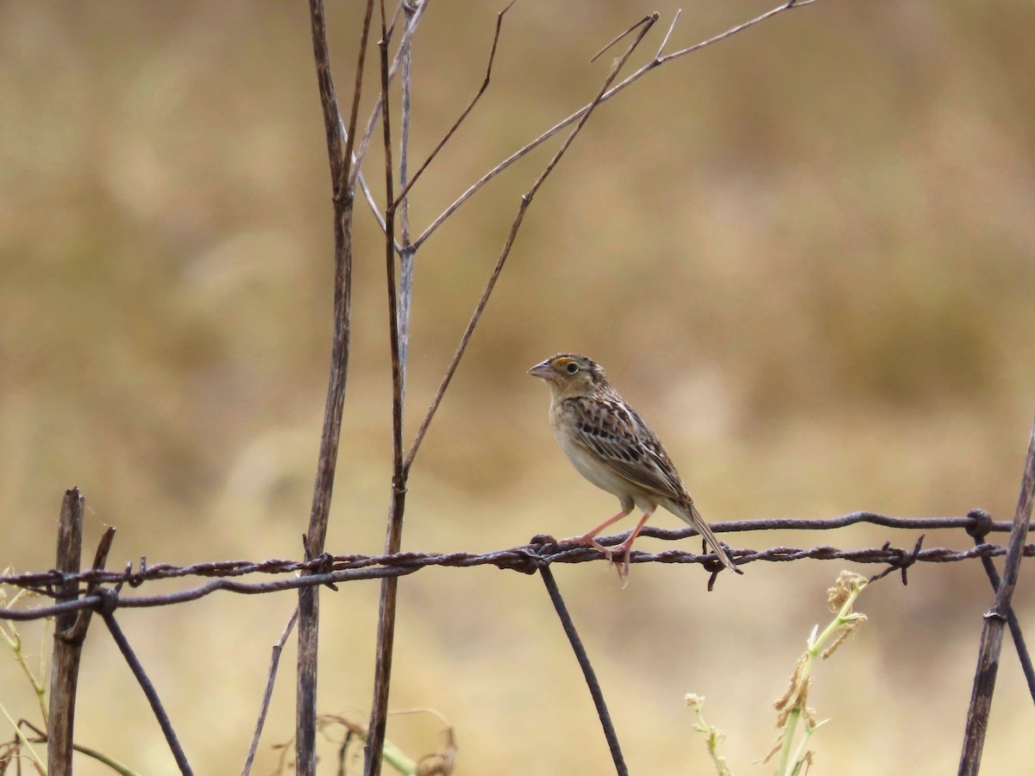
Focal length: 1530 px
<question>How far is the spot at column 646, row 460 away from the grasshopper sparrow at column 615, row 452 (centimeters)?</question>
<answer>1.5 centimeters.</answer>
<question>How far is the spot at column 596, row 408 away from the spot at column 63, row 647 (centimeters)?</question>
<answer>32.2 centimeters.</answer>
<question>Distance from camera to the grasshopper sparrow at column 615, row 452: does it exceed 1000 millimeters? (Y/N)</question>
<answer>N.</answer>
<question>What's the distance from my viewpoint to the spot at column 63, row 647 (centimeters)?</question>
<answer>46.4 centimeters.</answer>
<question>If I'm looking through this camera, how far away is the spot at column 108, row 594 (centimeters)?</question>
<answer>45.7 centimeters.</answer>
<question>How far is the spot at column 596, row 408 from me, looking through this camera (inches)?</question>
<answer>28.5 inches.</answer>
